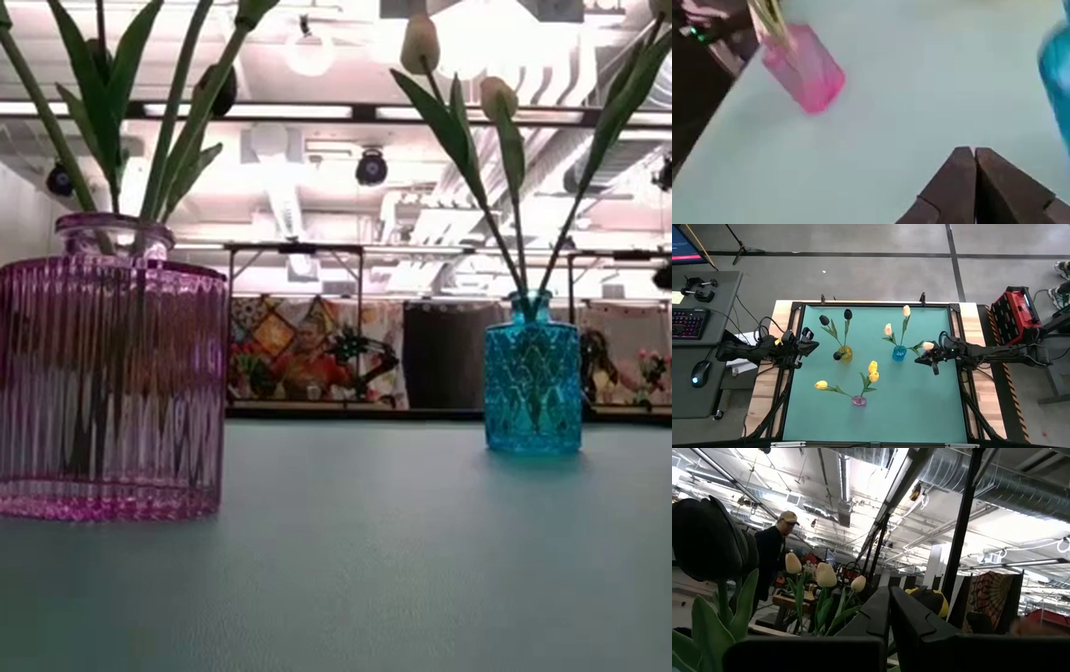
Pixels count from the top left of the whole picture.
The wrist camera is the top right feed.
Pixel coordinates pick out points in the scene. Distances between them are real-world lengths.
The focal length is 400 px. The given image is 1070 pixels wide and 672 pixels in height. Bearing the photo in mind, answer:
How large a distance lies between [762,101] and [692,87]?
243.4 cm

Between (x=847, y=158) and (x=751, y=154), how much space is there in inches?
5.18

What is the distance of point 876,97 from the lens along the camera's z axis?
377mm

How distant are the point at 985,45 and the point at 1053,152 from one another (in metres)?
0.14

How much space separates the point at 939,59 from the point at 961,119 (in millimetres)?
92

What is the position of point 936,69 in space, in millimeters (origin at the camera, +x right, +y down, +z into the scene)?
(61, -38, 357)

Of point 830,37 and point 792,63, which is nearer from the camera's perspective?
point 792,63

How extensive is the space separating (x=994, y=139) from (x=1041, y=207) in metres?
0.20

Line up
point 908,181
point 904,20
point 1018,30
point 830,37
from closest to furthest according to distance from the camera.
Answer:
1. point 908,181
2. point 1018,30
3. point 904,20
4. point 830,37

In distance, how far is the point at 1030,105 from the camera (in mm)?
265

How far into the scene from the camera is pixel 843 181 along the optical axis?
1.036 feet

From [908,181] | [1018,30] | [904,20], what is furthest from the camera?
[904,20]

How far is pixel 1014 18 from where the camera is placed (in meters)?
0.35

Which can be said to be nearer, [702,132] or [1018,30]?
[1018,30]

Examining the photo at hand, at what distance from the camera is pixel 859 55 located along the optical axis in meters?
0.46

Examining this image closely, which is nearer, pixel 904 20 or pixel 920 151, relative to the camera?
pixel 920 151

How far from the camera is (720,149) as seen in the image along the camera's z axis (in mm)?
464

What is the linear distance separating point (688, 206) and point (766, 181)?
3.63 inches

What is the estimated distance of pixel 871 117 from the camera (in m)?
0.36

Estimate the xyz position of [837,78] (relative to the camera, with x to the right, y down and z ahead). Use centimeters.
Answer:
(-3.2, -3.5, 42.2)

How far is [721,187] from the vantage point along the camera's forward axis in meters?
0.40

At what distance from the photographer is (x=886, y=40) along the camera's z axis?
0.45m

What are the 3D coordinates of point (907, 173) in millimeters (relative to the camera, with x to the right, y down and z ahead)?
(27, 44, 285)
